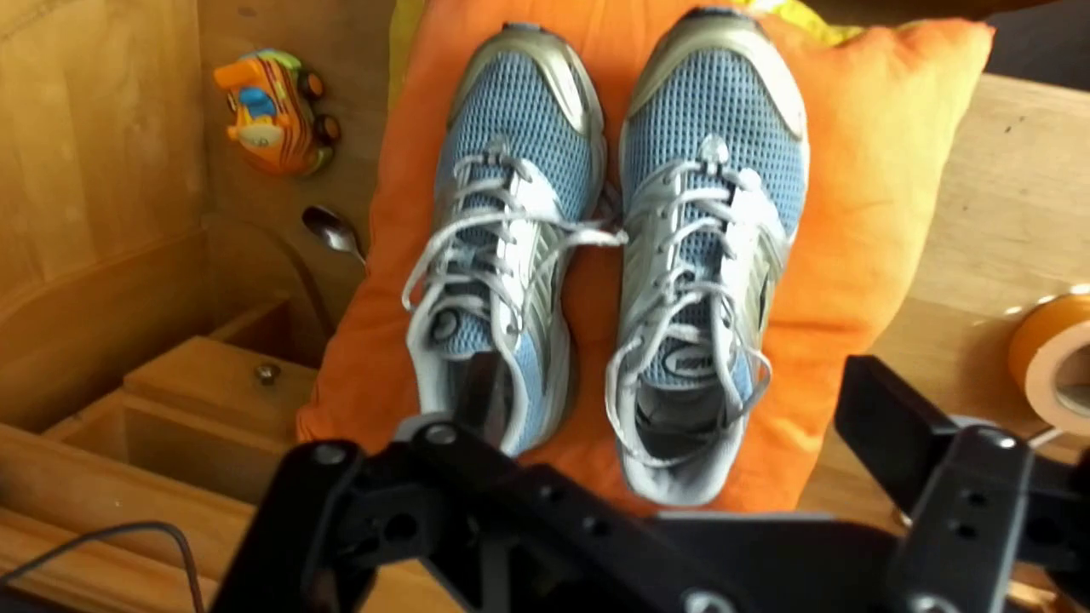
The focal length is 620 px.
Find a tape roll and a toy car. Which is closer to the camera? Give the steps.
Tape roll: at (1050, 343), depth ≈ 52.2 cm
Toy car: at (285, 137), depth ≈ 59.6 cm
Comparison: 52.2 < 59.6
Closer: tape roll
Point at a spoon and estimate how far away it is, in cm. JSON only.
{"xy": [324, 222], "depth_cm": 66.6}
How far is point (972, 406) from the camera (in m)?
0.61
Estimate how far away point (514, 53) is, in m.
0.33
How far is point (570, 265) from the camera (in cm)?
38.4
